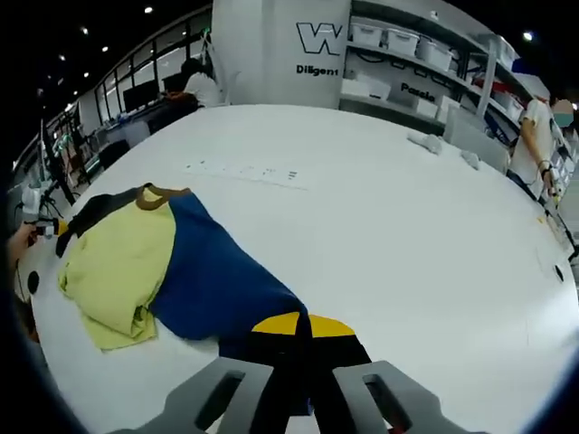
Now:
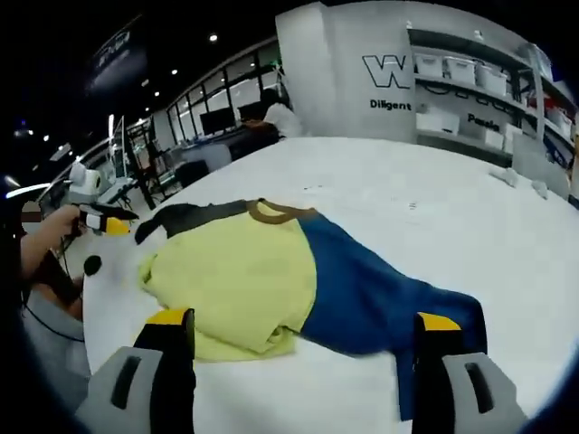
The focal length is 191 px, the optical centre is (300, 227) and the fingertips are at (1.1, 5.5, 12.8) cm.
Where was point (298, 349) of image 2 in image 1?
[159, 334]
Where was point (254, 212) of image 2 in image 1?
[140, 199]
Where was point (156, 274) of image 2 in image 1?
[69, 278]
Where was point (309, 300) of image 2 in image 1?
[157, 280]
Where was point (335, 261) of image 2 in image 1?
[192, 243]
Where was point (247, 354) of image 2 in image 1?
[126, 339]
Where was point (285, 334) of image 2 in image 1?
[148, 318]
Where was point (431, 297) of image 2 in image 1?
[263, 286]
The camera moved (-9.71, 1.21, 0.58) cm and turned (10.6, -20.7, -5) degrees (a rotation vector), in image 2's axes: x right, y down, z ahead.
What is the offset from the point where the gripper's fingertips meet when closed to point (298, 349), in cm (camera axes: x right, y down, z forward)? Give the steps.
Same point in image 1: (159, 334)
Lens distortion: too large to triangulate
Estimated depth ≈ 15.1 cm
Right of the camera ≈ -0.1 cm
Down from the camera ≈ 11.3 cm
Offset = (right, down, depth) - fingertips = (-0.1, 11.3, 15.1) - (1.1, 5.5, 12.8) = (-1.2, 5.8, 2.3) cm
Between the fingers? no
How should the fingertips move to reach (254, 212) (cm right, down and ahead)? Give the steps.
Same point in image 1: (140, 199)
Lens distortion: too large to triangulate
Estimated depth ≈ 35.1 cm
Right of the camera = (x - centre x) × depth / focal length = (254 - 300) × 35.1 / 191 = -8.5 cm
Down from the camera = (y - centre y) × depth / focal length = (212 - 227) × 35.1 / 191 = -2.8 cm
Offset = (right, down, depth) - fingertips = (-8.5, -2.8, 35.1) - (1.1, 5.5, 12.8) = (-9.6, -8.3, 22.3) cm
Between the fingers? no
